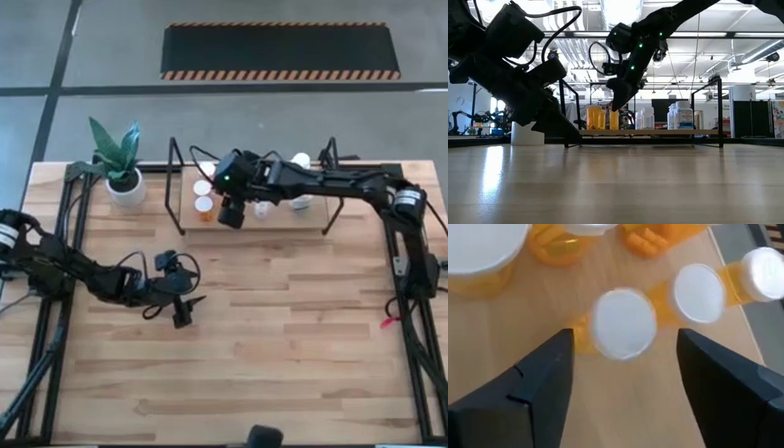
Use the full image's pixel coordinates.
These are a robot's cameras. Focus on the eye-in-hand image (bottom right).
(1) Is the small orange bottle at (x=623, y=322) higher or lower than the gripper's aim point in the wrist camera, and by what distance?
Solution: 1 cm up.
